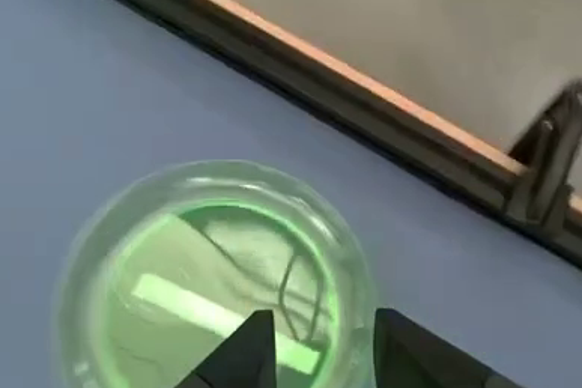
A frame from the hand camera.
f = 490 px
The axial distance from the jaws to the teal-looking translucent small plate at pixel [220, 244] is 14.8 cm.
Relative to the gripper, the teal-looking translucent small plate at pixel [220, 244] is on the left.
